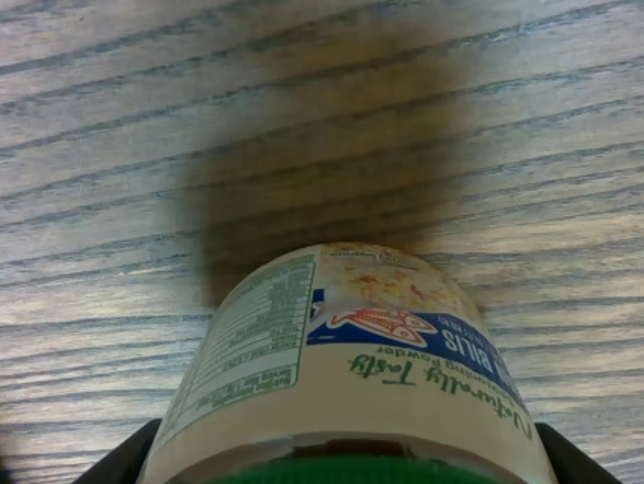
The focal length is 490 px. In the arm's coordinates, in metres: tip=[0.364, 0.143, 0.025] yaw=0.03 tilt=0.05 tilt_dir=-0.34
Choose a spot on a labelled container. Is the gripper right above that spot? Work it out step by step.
Labelled container: pixel (346, 433)
Where the gripper would land: (359, 356)
Offset right in the picture ~ -0.003 m
Offset up in the picture ~ 0.029 m (as if seen from straight overhead; perspective puts the point's pixel below the landing spot)
Picture right, in the arm's axes = (cos(yaw), sin(yaw)) = (cos(0.03), sin(0.03)) = (1.000, 0.030)
Picture up, in the arm's axes = (-sin(yaw), cos(yaw)) = (-0.030, 1.000)
Move = offset right * picture right + offset up * picture up = -0.003 * (1.000, 0.030) + 0.029 * (-0.030, 1.000) = (-0.004, 0.029) m
New position = tip + move = (0.364, 0.143) + (-0.004, 0.029) = (0.360, 0.172) m
Length of the move = sqrt((-0.004)**2 + 0.029**2) = 0.029 m
Lined up (within 0.02 m)? 0.029 >= 0.02, so no
